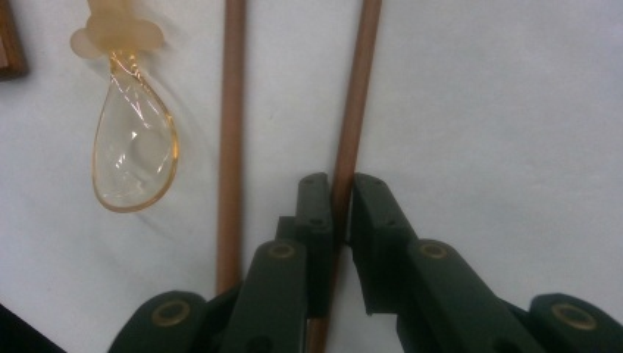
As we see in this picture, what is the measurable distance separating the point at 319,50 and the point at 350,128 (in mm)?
28

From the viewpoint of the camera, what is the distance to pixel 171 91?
10.7 cm

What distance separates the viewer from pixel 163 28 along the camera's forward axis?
10.6 cm

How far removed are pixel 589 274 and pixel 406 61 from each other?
0.097 meters

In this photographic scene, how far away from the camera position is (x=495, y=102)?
0.106m

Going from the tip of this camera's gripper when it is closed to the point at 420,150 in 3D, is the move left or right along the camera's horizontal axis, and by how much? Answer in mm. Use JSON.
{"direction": "right", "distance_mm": 28}

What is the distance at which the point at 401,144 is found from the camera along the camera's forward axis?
108mm

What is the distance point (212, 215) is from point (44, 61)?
0.251 feet

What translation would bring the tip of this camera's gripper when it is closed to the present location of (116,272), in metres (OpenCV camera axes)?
(-0.078, 0.028, 0.001)

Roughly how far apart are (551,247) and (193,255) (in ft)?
0.410

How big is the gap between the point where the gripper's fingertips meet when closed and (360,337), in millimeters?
52

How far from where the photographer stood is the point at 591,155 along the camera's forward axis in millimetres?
106

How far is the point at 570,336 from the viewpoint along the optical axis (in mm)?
46

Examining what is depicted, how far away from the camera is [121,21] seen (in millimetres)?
96

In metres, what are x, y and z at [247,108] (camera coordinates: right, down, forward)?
(-0.021, -0.023, 0.108)

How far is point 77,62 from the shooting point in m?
0.107

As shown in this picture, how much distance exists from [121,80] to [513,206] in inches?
5.38

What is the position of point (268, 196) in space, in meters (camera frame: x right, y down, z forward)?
(-0.015, 0.007, 0.110)

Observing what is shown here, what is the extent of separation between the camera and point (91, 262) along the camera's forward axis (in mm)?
113

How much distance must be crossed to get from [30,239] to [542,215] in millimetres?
179

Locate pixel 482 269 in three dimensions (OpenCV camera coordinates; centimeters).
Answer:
(6.0, 3.3, 11.1)

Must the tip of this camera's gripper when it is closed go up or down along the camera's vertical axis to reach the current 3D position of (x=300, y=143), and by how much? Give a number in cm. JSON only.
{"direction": "up", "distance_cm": 1.8}
